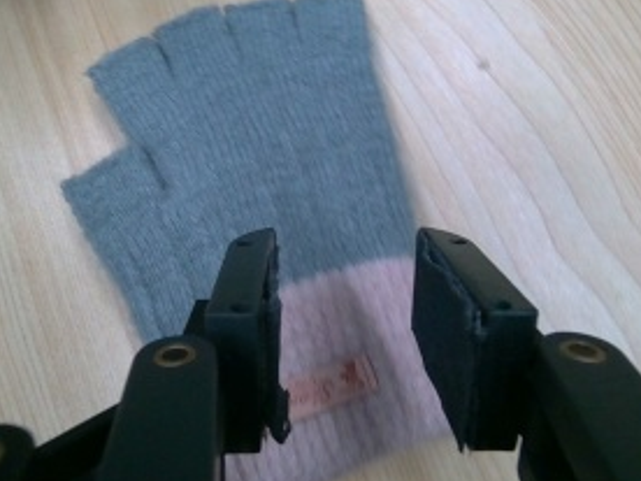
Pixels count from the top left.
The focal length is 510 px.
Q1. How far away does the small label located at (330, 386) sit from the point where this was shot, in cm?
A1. About 13.3 centimeters.

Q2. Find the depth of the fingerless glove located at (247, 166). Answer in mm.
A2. About 165 millimeters.

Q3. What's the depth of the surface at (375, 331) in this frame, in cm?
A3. About 13.1 centimeters.

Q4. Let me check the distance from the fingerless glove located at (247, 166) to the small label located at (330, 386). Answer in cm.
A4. About 7.6 centimeters.

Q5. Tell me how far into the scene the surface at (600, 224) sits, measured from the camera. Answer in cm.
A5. About 17.2 centimeters.

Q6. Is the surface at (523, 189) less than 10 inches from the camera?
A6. Yep.

